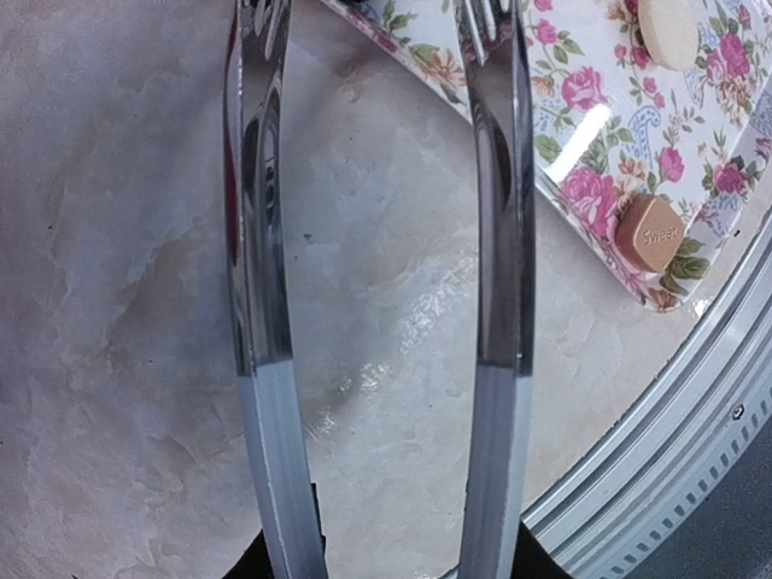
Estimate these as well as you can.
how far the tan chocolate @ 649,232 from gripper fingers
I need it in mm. 127
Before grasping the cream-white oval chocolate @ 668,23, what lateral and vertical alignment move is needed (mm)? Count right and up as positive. (102, 126)
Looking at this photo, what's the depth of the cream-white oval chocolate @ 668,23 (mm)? 110
